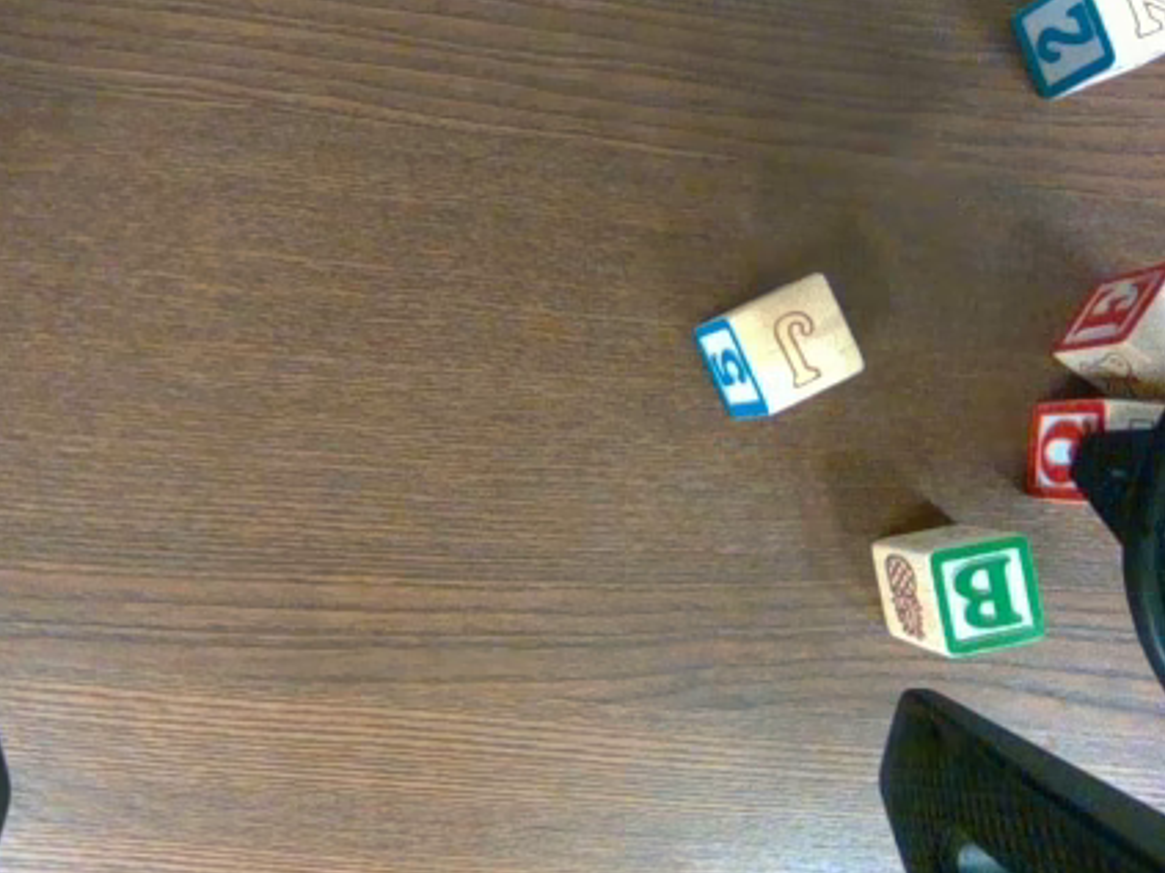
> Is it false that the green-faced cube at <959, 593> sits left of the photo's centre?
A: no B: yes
B
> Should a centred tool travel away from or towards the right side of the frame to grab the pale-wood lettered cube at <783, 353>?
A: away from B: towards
B
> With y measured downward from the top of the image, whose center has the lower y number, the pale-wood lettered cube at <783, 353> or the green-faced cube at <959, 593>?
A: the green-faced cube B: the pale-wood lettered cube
B
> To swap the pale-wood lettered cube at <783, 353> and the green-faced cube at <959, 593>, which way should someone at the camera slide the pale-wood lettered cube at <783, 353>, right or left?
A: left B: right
B
